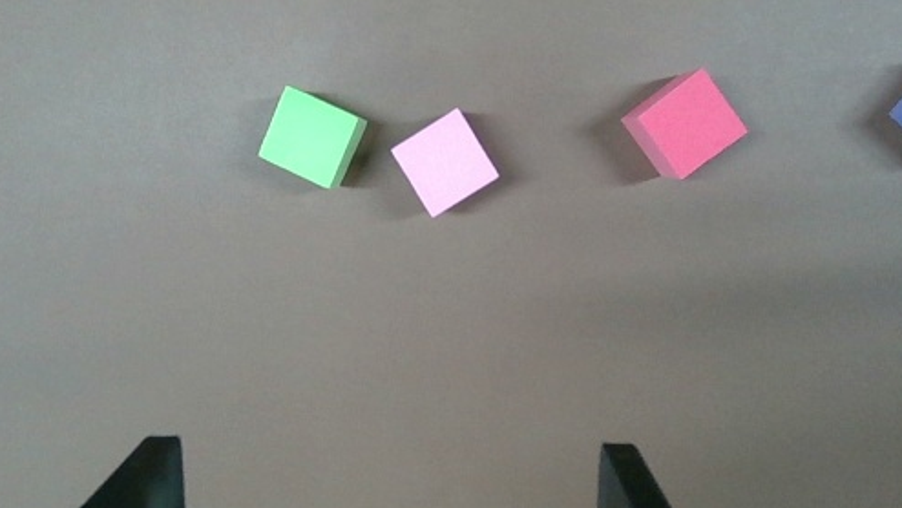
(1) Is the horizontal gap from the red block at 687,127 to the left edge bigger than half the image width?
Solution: Yes
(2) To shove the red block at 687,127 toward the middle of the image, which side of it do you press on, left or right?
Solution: Right
